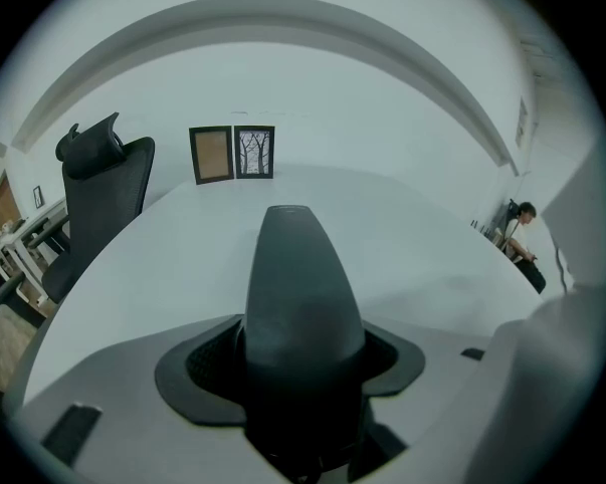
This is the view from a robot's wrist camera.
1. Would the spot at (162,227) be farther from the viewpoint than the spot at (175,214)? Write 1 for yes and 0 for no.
0
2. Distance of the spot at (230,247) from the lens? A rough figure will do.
Depth: 17 cm.
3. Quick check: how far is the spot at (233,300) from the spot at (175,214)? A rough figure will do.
Somewhere around 21 cm.
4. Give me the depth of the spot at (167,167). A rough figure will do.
That's 52 cm.
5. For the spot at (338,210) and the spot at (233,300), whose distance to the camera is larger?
Looks like the spot at (338,210).
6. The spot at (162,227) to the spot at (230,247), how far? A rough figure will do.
Somewhere around 13 cm.
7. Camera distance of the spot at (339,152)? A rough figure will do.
Maybe 67 cm.
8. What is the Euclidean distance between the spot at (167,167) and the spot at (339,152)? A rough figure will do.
I get 82 cm.
